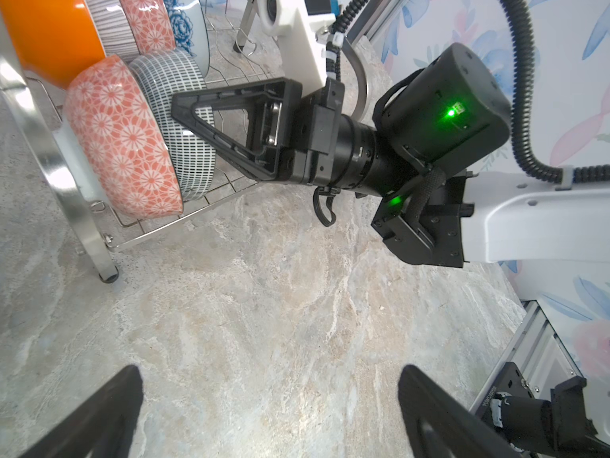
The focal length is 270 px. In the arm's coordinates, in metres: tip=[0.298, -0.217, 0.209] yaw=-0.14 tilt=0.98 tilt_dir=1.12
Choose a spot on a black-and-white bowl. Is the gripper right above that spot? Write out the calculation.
Black-and-white bowl: at (178, 75)
Going straight down, the gripper lands at: (186, 369)
Gap right in the image ≈ -0.051 m
Gap up in the image ≈ 0.173 m
Image right, in the arm's axes = (cos(yaw), sin(yaw)) = (cos(-0.14), sin(-0.14)) = (0.990, -0.140)
Image up, in the arm's axes = (-sin(yaw), cos(yaw)) = (0.140, 0.990)
Move = gap right × image right + gap up × image up = -0.051 × (0.990, -0.140) + 0.173 × (0.140, 0.990) = (-0.026, 0.178) m
New position = tip + move = (0.298, -0.217) + (-0.026, 0.178) = (0.272, -0.039) m
Length of the move = √((-0.026)² + 0.178²) = 0.180 m
Lined up (within 0.02 m)? 0.180 ≥ 0.02, so no
